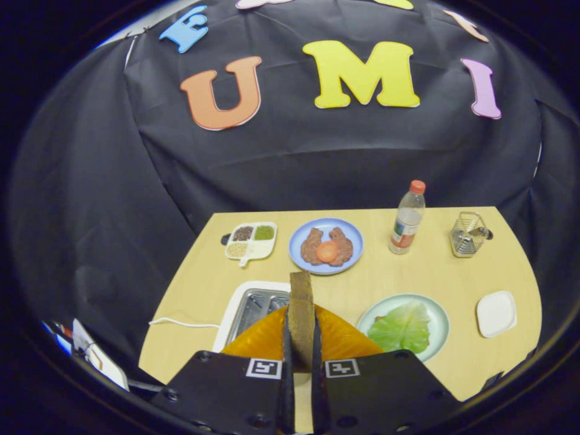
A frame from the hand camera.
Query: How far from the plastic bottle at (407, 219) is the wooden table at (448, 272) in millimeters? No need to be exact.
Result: ~215 millimeters
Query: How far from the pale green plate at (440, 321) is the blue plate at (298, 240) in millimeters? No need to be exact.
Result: ~458 millimeters
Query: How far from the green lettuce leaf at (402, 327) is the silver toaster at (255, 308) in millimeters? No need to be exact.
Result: ~287 millimeters
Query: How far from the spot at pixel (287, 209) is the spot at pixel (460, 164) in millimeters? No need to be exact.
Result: ~778 millimeters
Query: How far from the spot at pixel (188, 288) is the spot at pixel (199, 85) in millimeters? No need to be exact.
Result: ~794 millimeters
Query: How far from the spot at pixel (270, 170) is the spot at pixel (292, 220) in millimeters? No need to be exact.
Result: ~246 millimeters
